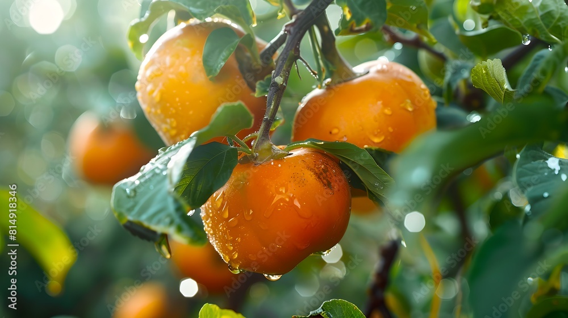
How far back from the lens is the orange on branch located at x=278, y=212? Approx. 0.314 m.
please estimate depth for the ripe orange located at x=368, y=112 Approx. 0.353 m.
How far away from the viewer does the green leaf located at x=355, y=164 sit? Approx. 0.332 m.
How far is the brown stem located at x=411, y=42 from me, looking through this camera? Approx. 0.469 m.
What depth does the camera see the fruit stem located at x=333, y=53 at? Approx. 0.382 m.
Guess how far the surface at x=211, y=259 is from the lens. Approx. 0.559 m.
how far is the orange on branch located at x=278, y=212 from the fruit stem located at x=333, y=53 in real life Approx. 0.109 m.
